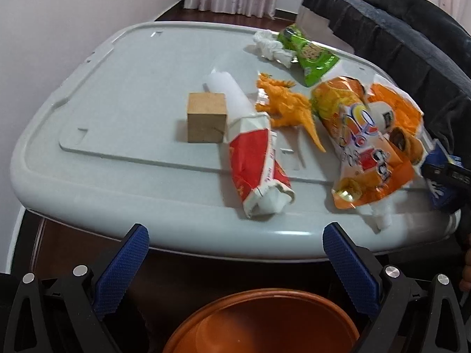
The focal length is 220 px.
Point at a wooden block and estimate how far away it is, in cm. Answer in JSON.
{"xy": [207, 116], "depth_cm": 18.2}
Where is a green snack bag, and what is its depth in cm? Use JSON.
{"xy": [312, 55], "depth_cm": 28.9}
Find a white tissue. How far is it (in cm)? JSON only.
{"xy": [270, 48], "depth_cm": 31.3}
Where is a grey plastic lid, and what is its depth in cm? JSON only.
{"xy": [112, 80], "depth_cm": 25.6}
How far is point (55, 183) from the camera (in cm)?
15.1
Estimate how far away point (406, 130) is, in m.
0.252
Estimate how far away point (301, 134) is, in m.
0.235
